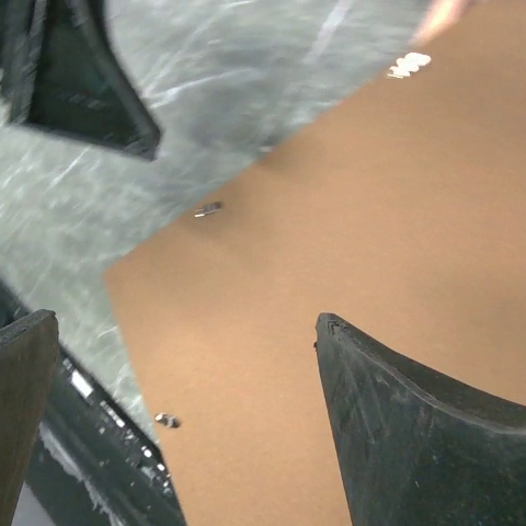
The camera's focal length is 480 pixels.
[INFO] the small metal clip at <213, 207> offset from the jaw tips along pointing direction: 21 cm
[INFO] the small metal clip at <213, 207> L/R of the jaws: right
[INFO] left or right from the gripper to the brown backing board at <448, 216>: right
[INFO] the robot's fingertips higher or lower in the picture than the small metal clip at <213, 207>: lower
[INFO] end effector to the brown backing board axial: 14 cm
